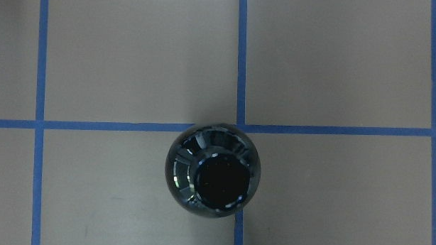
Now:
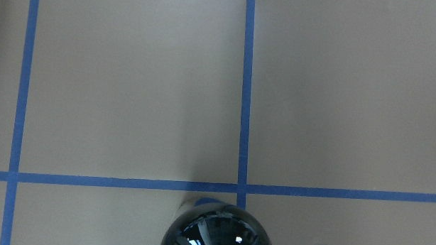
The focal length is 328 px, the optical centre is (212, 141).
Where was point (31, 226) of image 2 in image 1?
[58, 166]
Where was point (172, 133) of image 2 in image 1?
[177, 81]
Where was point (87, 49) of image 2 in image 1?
[96, 7]
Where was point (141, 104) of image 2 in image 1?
[147, 56]
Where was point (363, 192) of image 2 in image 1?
[352, 128]
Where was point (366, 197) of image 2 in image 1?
[355, 132]
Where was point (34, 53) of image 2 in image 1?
[49, 14]
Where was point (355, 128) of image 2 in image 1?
[344, 70]
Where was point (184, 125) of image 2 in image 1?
[187, 73]
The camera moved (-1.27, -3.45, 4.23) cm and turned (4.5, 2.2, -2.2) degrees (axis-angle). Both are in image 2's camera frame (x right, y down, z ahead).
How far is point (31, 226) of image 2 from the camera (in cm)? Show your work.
In image 1: (58, 166)
Lens distortion: small
Corrected for the turn = (58, 166) rotated by (-4.5, -2.2, 2.2) degrees = (40, 186)
Shift in y = 186 - 226 = -40 px
Pixels from centre = 186 - 141 = 45 px
Depth = (focal length * move down - pixels from centre * move ahead) / shift = (328 * (-3.45) - 45 * 4.23) / (-40) = (-1131.6 - 190.35) / (-40) = -1321.95 / (-40) = 33.0 cm
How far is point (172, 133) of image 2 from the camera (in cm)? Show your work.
In image 1: (177, 81)
Lens distortion: small
Corrected for the turn = (177, 81) rotated by (-4.5, -2.2, 2.2) degrees = (166, 106)
Shift in y = 106 - 133 = -27 px
Pixels from centre = 106 - 141 = -35 px
Depth = (focal length * move down - pixels from centre * move ahead) / shift = (328 * (-3.45) - (-35) * 4.23) / (-27) = (-1131.6 - (-148.05)) / (-27) = -983.55 / (-27) = 36.4 cm
